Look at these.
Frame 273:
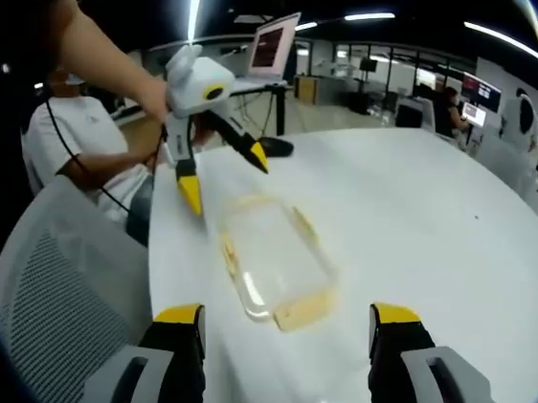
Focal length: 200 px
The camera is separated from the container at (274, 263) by twenty-three centimetres.
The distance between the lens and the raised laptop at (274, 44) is fifty-one centimetres.
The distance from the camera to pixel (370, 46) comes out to three hundred twenty-three centimetres.
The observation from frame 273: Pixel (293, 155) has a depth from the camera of forty-six centimetres.
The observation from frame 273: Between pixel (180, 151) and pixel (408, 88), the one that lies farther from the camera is pixel (408, 88).
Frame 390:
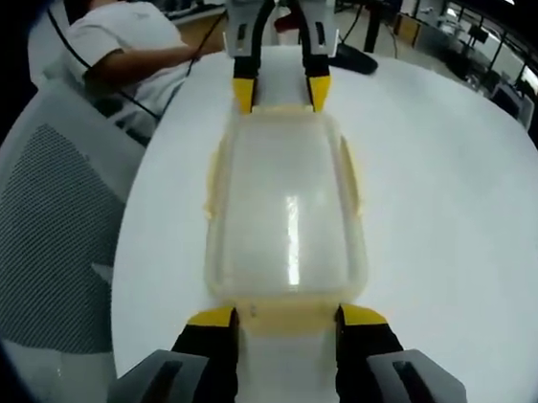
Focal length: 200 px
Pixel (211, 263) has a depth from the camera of fourteen centimetres.
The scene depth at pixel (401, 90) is twenty-four centimetres.
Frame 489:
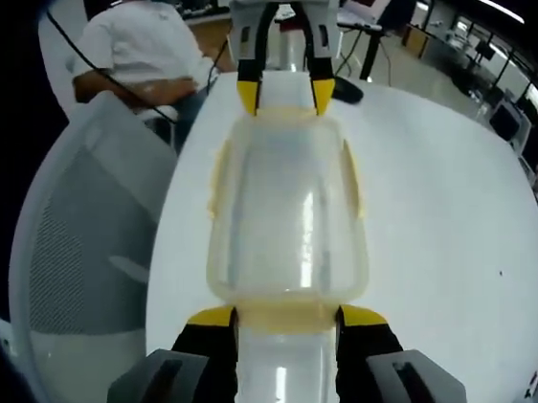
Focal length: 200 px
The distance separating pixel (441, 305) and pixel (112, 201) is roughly forty-five centimetres.
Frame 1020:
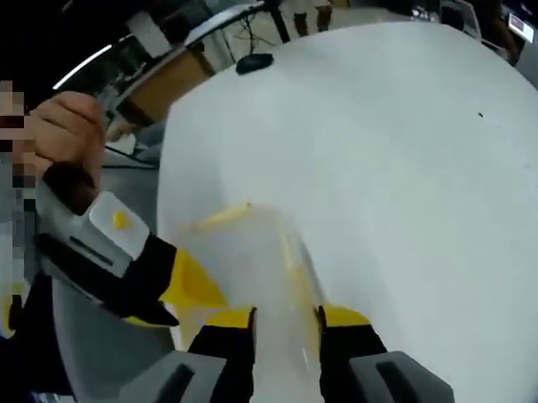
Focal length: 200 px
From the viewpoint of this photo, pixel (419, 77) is twenty-five centimetres away.
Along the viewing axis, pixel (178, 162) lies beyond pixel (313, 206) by thirteen centimetres.
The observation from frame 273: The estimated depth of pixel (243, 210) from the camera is thirty-one centimetres.
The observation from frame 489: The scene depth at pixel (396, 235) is twenty-two centimetres.
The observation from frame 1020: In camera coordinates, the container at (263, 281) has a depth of twenty-one centimetres.
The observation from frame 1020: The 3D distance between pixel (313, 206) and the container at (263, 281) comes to ten centimetres.
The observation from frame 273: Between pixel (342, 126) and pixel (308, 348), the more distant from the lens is pixel (342, 126).
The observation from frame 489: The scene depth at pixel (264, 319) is eleven centimetres.
